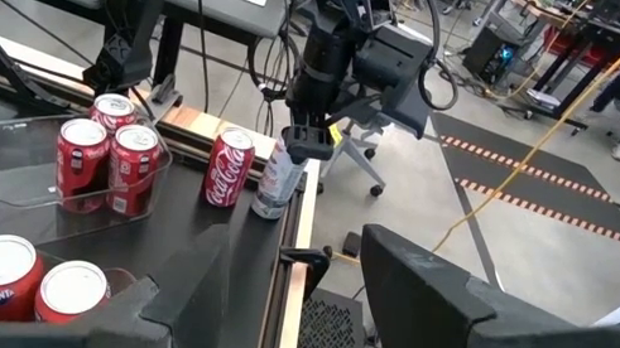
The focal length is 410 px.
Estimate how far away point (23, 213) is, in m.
0.484
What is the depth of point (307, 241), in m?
0.655
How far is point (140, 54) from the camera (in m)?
0.666
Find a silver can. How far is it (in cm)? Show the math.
Pixel: (275, 184)
Edges: (263, 173), (295, 188)
Span in the image = sqrt((295 - 263)^2 + (188 - 173)^2) = 35 px
True span ≈ 5.5 cm
Distance from the camera = focal length * true span / span in the image = 410 * 5.5 / 35 = 64.4 cm
